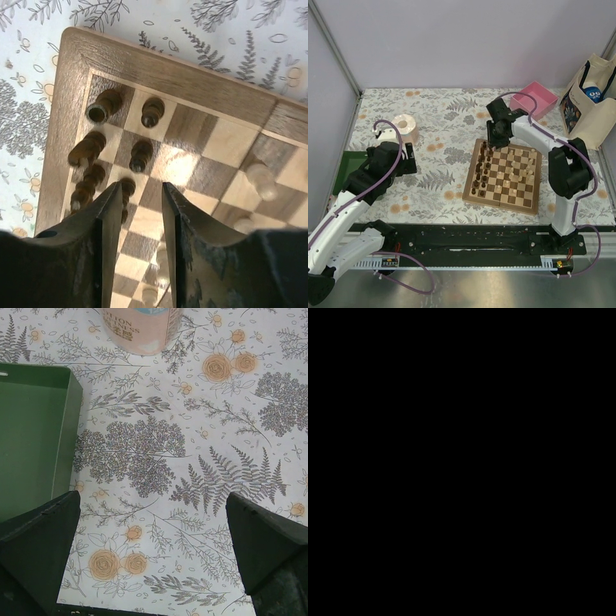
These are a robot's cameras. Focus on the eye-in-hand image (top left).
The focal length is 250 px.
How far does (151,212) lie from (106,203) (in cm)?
10.8

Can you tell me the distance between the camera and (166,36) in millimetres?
174

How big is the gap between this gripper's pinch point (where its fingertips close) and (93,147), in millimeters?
44

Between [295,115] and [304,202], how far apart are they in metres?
0.073

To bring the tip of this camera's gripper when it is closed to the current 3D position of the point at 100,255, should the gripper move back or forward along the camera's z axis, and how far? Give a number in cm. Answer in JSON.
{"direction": "back", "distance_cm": 5.4}

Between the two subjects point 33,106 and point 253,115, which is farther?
point 33,106

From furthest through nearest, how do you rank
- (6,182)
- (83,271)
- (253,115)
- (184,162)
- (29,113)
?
1. (6,182)
2. (29,113)
3. (184,162)
4. (253,115)
5. (83,271)

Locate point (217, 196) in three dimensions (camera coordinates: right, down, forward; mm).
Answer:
(49, 33, 198)

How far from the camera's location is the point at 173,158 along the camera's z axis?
0.613ft

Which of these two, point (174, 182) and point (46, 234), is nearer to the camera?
point (46, 234)

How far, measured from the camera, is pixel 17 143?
0.224 metres

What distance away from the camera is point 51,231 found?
77 millimetres

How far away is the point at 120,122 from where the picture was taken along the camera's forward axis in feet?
0.587

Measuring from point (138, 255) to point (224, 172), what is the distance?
11.6cm

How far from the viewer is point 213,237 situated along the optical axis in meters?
0.069

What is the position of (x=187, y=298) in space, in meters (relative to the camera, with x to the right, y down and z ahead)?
(0.011, 0.050, 0.086)

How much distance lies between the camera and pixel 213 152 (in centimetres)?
18.2

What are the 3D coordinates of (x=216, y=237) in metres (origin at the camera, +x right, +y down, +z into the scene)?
(0.017, 0.023, 0.070)

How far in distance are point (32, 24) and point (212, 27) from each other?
0.418 ft

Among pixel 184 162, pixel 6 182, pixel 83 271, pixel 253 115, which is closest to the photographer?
pixel 83 271

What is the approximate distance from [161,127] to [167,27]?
0.068 metres

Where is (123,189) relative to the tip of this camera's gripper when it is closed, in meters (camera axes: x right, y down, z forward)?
(-0.015, 0.006, 0.044)

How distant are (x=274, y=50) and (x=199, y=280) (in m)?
0.163

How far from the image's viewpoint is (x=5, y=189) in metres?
0.249

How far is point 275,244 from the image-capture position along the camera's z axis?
0.035 meters

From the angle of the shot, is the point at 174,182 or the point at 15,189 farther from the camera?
the point at 15,189

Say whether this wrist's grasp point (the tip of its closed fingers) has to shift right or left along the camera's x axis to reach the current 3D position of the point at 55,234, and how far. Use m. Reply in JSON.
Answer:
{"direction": "left", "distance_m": 0.021}
